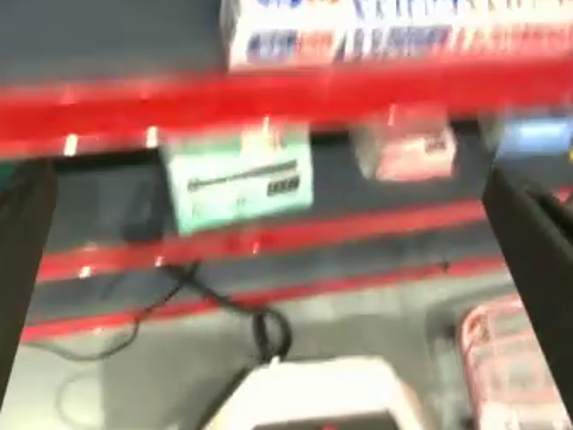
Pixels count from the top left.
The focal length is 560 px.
For this image, determine the depth of the point at x=412, y=152. Use mm. A rough figure will do. 762 mm
Which is closer to the camera if you compare the point at x=476, y=356 and the point at x=410, y=400? The point at x=410, y=400
Can you tell how far the point at x=412, y=211 is from the camera (mm)? A rough figure will do. 781 mm
Where along the depth axis is the point at x=187, y=379, counting from the camera (mm)? A rough figure will do. 1121 mm
What's the camera's distance to the point at x=288, y=296 (mm)? A rough figure will do. 1137 mm
In this image, is the point at x=167, y=361 over 2000 mm away from the camera? (yes/no) No
